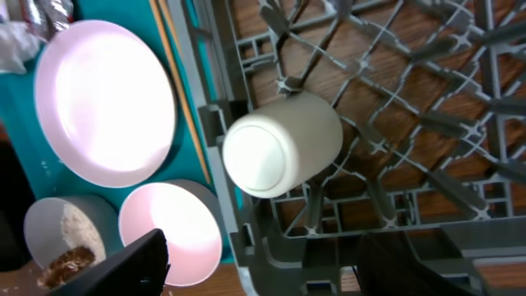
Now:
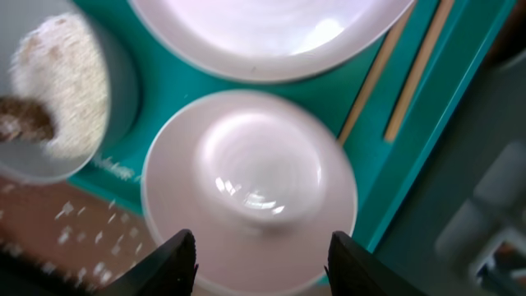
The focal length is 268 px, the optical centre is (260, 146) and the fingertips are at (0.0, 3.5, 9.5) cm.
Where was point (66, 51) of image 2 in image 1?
[77, 215]
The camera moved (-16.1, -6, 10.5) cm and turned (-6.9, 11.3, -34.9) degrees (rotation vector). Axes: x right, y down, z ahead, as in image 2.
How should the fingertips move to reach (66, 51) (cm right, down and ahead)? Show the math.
Match in image 1: (77, 215)
Lens distortion: small
Corrected for the turn = (77, 215) rotated by (6.9, -11.3, 34.9) degrees = (-10, 37)
Disparity in x = -10 - 66 = -76 px
Pixels from centre = -10 - 260 = -270 px
Depth = (focal length * move right - pixels from centre * move ahead) / disparity = (268 * (-16.1) - (-270) * 10.5) / (-76) = (-4314.8 - (-2835)) / (-76) = -1479.8 / (-76) = 19.5 cm
Right of the camera ~ -14.3 cm
Down from the camera ~ -7.1 cm
From the fingertips = (right, down, depth) - fingertips = (-14.3, -7.1, 19.5) - (0.0, 3.5, 9.5) = (-14.3, -10.6, 10.0) cm
Between the fingers? no
